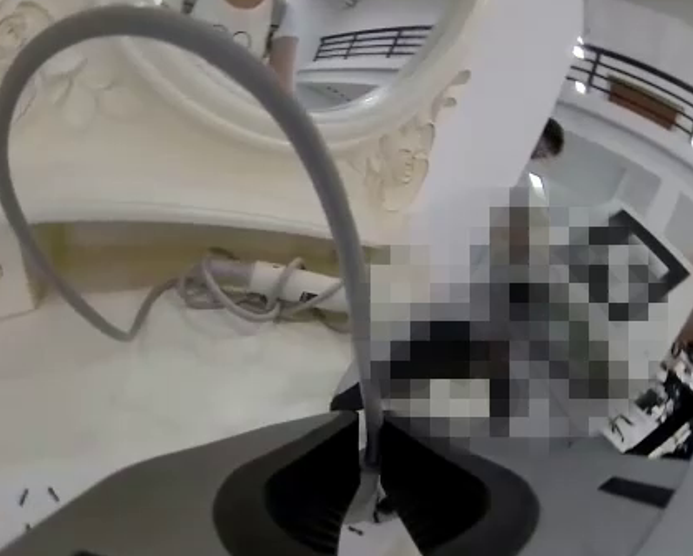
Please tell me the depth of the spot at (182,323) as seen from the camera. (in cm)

That's 19.0 cm.

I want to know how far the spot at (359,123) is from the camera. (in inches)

Around 12.5 in.

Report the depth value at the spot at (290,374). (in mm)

It's about 197 mm away.

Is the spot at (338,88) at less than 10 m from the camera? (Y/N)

Y

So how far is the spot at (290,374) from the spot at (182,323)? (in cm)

That's roughly 10.0 cm.

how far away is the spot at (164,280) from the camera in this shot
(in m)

Close to 0.210 m.

